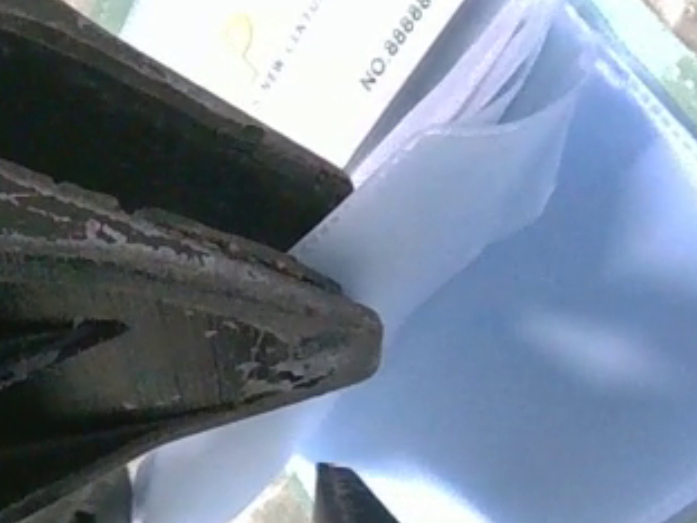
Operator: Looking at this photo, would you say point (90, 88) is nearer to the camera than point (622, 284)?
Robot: Yes.
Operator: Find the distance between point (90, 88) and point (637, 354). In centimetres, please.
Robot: 8.6 cm.
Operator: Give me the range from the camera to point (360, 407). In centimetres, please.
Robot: 17.1 cm.
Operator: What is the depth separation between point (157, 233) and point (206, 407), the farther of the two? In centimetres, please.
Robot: 2.1 cm.
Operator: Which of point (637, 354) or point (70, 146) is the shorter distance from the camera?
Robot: Point (70, 146).
